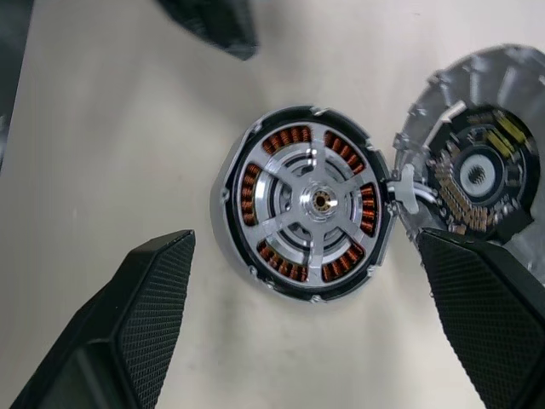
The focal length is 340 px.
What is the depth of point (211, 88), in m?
0.17
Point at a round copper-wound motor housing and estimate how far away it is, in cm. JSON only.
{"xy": [307, 216], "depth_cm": 16.5}
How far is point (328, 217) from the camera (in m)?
0.17
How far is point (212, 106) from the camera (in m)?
0.17
